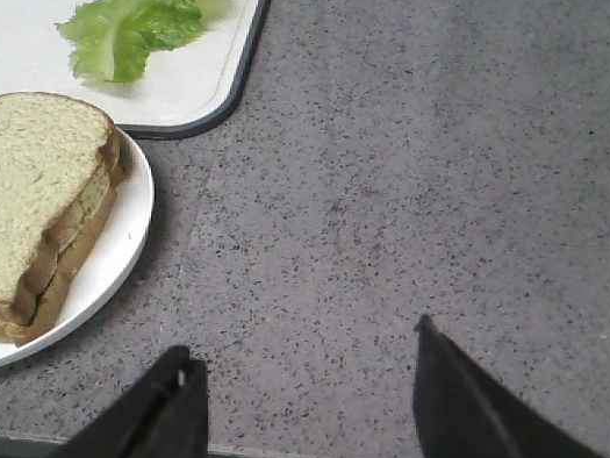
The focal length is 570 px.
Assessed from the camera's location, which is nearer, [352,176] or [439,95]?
[352,176]

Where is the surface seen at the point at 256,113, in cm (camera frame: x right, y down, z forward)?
(-3.4, -8.0, 39.6)

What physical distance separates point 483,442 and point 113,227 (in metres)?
0.294

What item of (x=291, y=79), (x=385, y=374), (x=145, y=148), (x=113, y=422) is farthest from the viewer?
(x=291, y=79)

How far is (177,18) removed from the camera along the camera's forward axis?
1.424ft

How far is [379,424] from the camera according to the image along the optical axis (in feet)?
0.864

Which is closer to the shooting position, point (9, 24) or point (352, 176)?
point (352, 176)

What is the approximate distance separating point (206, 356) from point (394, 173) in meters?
0.158

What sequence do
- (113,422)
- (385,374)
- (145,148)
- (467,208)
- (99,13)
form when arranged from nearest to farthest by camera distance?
(113,422) → (385,374) → (467,208) → (145,148) → (99,13)

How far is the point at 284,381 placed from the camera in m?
0.279

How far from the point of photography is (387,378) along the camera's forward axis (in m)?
0.276

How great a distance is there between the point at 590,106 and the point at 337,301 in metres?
0.218

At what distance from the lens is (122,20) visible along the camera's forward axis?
43.0 cm

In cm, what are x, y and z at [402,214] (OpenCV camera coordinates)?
(5.7, -0.8, 33.4)

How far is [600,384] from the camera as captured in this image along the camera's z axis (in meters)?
0.268

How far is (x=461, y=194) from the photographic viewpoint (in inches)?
13.39

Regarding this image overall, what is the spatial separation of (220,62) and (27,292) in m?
0.221

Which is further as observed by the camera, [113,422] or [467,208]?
[467,208]

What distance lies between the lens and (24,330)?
281mm

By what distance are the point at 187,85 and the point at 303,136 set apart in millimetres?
97

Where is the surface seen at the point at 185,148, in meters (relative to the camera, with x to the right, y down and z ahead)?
(-0.080, -0.054, 0.379)

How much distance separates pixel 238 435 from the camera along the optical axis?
265 mm

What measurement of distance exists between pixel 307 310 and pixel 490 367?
0.307 ft
